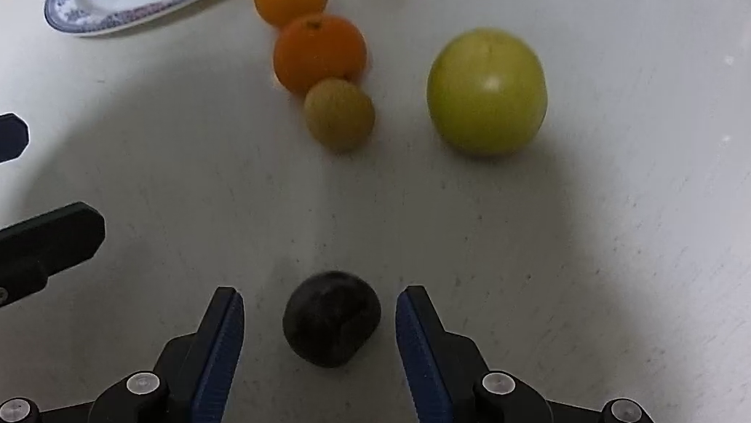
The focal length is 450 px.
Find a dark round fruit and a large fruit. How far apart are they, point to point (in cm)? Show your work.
Dark round fruit: at (331, 312), depth ≈ 12.6 cm
Large fruit: at (485, 85), depth ≈ 14.6 cm
Offset in the image plane ≈ 8.9 cm
Depth offset = 14.6 - 12.6 = 2.0 cm
Distance = √(offset in the image plane² + depth offset²) = √(8.9² + 2.0²) = 9.1 cm
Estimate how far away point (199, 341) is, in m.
0.092
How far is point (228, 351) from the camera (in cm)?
10.0
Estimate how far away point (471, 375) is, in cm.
7.9
